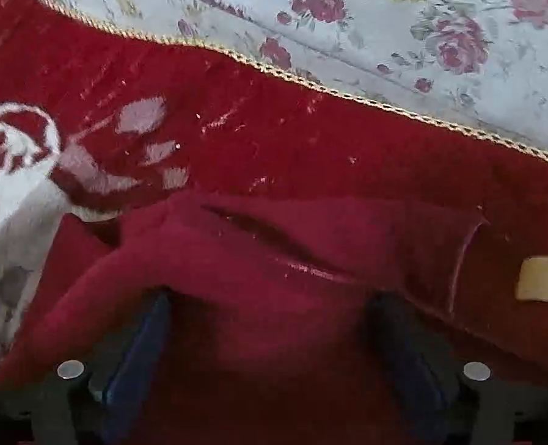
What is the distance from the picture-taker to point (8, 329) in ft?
0.481

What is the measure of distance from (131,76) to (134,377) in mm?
227

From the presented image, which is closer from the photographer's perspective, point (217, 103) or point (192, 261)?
point (192, 261)

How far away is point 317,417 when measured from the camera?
0.104 meters

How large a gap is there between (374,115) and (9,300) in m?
0.218

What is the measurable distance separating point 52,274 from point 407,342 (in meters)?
0.131

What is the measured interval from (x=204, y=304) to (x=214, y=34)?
0.633 ft

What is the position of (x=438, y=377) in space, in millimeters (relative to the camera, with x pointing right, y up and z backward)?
(38, -36, -76)

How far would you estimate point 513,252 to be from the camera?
0.126 meters

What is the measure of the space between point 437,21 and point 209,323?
0.554 feet

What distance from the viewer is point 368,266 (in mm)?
126

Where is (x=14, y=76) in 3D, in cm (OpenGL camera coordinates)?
(-23.3, 12.7, -26.0)

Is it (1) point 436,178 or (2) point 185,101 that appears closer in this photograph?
(1) point 436,178

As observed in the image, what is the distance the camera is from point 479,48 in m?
0.149

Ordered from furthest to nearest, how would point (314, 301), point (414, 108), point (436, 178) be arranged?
point (414, 108)
point (436, 178)
point (314, 301)

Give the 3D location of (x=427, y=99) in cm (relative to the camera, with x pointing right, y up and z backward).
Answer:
(8.3, 6.5, -18.4)

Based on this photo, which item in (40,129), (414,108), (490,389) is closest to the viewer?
(490,389)

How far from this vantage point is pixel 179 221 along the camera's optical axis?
0.424ft

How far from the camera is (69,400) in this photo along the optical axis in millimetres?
66

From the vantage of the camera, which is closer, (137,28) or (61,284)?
(61,284)

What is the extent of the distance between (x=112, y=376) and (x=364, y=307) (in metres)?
0.080

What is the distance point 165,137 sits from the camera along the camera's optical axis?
7.95 inches

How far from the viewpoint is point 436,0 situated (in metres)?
0.146
